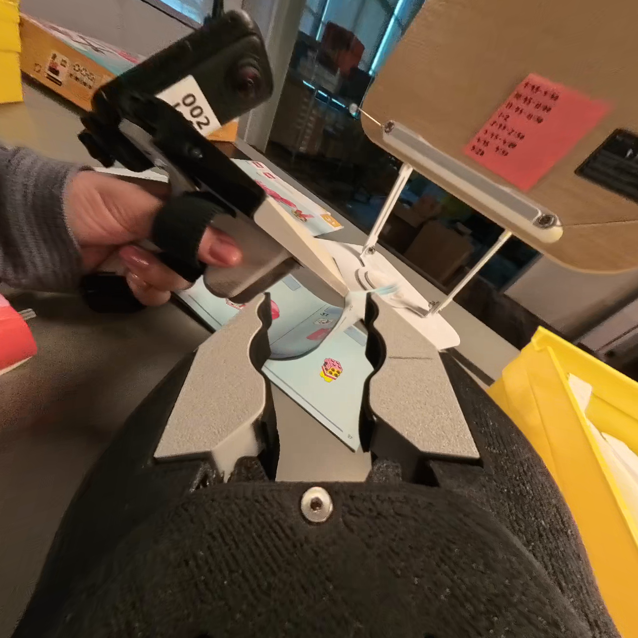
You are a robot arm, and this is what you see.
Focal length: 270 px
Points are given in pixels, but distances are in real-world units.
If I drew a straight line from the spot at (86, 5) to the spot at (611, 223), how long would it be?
about 335.2 cm
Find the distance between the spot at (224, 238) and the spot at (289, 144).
about 396.7 cm
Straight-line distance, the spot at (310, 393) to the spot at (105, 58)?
about 54.5 cm
